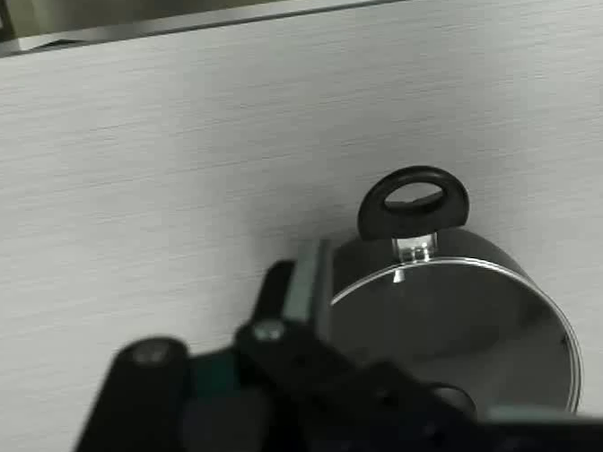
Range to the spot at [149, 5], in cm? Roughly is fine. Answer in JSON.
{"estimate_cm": 155}
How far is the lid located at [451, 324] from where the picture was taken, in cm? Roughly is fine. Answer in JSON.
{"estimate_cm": 59}
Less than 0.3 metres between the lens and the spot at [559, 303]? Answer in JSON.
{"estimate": false}
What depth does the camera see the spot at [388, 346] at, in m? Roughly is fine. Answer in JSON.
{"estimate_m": 0.61}
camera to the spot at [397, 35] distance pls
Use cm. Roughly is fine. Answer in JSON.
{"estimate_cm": 54}
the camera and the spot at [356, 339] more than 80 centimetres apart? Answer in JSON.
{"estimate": false}
